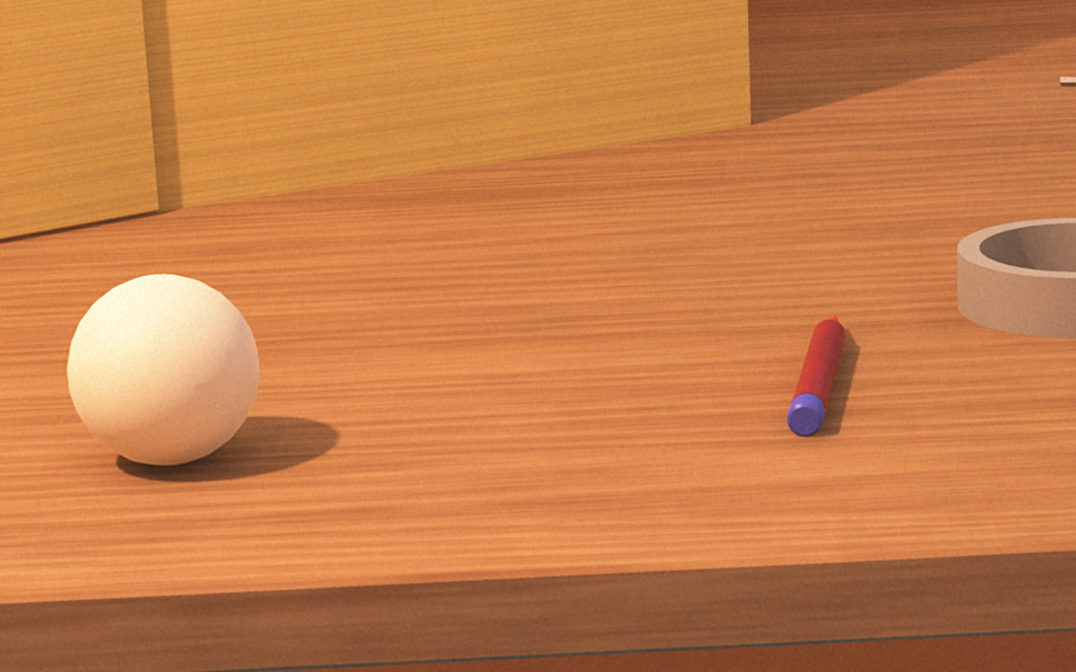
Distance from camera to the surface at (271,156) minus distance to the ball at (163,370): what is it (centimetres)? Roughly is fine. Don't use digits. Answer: forty-two centimetres
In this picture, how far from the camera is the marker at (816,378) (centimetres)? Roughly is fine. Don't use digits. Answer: one hundred eight centimetres
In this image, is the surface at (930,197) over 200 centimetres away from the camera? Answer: no
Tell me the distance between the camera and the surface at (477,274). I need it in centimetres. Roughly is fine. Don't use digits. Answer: one hundred twenty-nine centimetres
